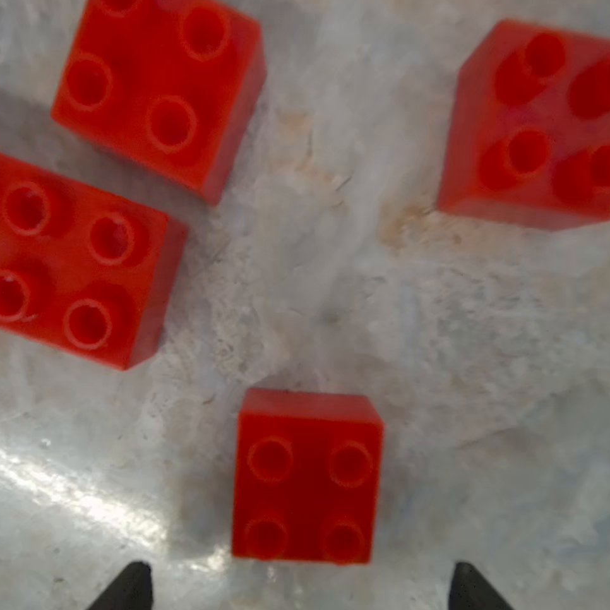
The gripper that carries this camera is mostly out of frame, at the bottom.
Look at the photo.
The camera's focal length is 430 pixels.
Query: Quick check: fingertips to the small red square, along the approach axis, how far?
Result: 7 millimetres.
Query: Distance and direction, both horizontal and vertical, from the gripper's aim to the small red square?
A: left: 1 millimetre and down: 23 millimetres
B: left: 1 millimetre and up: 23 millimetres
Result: B
